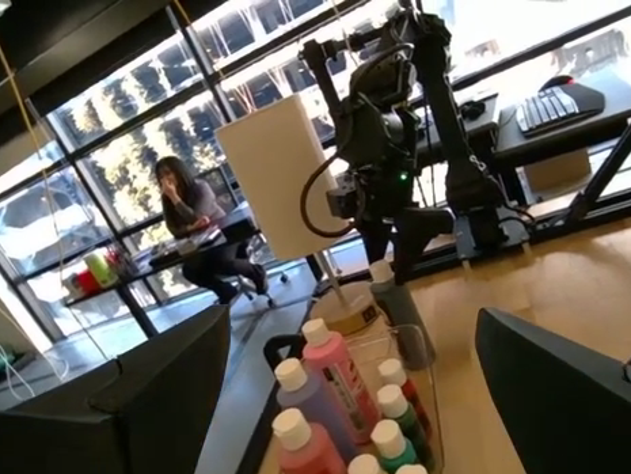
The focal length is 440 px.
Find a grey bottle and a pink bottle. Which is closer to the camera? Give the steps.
Grey bottle: pixel (392, 296), depth ≈ 58.2 cm
Pink bottle: pixel (329, 361), depth ≈ 49.7 cm
Depths: 49.7 < 58.2
Closer to the camera: pink bottle
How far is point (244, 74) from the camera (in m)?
3.38
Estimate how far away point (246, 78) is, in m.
3.40
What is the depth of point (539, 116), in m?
1.19
